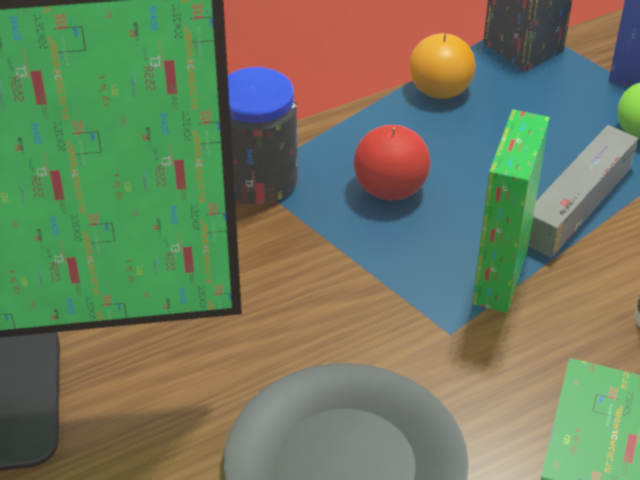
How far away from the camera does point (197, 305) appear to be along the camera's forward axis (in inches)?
45.31

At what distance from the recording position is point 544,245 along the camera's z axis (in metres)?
1.34

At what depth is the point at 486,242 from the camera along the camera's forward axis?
1.23 metres

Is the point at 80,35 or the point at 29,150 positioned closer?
the point at 80,35

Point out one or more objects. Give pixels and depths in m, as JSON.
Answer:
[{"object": "box", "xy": [509, 209], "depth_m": 1.195}]

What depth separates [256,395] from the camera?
1.20 metres

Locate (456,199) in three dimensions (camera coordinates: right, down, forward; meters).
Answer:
(0.151, -0.045, 1.411)

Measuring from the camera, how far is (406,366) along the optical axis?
1.24 metres

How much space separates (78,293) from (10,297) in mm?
58

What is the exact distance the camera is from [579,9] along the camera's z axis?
3278 mm

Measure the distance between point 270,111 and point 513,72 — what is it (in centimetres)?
39.6

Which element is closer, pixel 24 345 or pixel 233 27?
pixel 24 345

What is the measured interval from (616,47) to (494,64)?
0.495 feet

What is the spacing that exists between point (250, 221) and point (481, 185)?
0.26 metres

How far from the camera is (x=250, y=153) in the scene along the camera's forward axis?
1345 millimetres

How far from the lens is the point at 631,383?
1.19 metres

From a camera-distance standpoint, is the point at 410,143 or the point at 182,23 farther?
the point at 410,143

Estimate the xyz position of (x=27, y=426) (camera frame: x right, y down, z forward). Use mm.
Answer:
(-269, 172, 1176)
